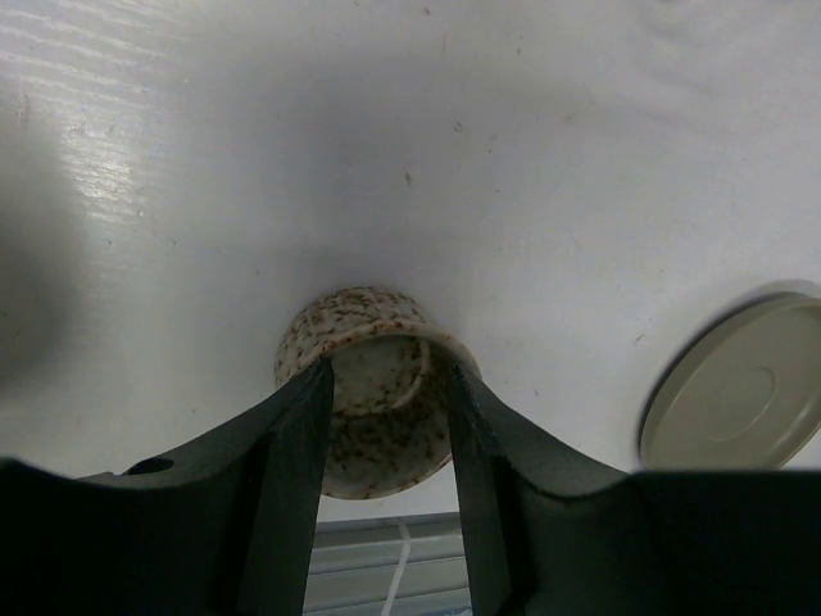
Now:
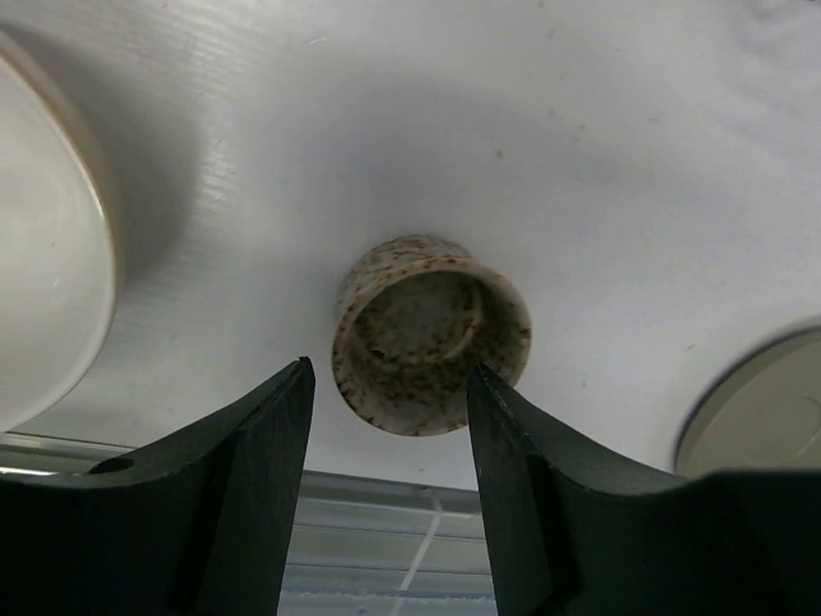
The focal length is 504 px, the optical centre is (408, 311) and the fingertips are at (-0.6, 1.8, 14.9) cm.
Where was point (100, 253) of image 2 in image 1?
out of view
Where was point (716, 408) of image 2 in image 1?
[673, 393]
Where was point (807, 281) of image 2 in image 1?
[746, 256]
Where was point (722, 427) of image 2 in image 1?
[681, 409]
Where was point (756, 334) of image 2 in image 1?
[703, 314]
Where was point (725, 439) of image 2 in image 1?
[685, 420]
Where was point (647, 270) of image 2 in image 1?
[584, 270]
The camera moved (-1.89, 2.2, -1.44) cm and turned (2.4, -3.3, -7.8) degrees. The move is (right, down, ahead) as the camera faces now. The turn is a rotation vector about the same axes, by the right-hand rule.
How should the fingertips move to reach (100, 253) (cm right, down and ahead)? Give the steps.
In image 1: out of view, so can't triangulate
Depth by eye ≈ 14.8 cm
Right of the camera ≈ -9.2 cm
Down from the camera ≈ -1.7 cm
Offset = (right, down, depth) − fingertips = (-9.2, -1.7, 14.8) − (-0.6, 1.8, 14.9) = (-8.6, -3.5, -0.1) cm
Between the fingers? no
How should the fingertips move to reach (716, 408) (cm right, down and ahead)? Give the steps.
In image 1: (673, 393)
Lens distortion: small
Corrected for the turn = (673, 393) rotated by (-2.4, 3.3, 7.8) degrees = (698, 457)
Disparity in y = 457 − 408 = 49 px
Pixels from centre = 457 − 311 = 146 px
Depth = (focal length × move down − pixels from centre × move ahead) ÷ disparity = (504 × 2.2 − 146 × (-1.44)) ÷ 49 = (1108.8 − (-210.24)) ÷ 49 = 1319.04 ÷ 49 = 26.9 cm
Right of the camera ≈ 16.6 cm
Down from the camera ≈ 5.3 cm
Offset = (right, down, depth) − fingertips = (16.6, 5.3, 26.9) − (-0.6, 1.8, 14.9) = (17.2, 3.5, 12.0) cm
Between the fingers? no
